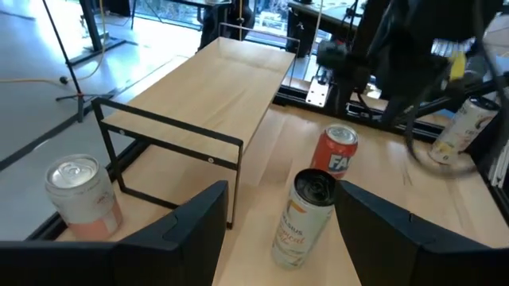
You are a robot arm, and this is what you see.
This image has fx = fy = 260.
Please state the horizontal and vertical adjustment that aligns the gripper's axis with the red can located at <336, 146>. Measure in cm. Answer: The gripper should go 11.8 cm right and 8.8 cm down.
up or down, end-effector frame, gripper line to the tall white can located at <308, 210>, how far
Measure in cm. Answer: I'd say 10.5 cm down.
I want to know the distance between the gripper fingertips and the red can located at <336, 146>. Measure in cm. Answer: Approximately 33.0 cm.
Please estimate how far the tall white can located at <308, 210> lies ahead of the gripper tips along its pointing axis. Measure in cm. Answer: About 14.1 cm, forward only.
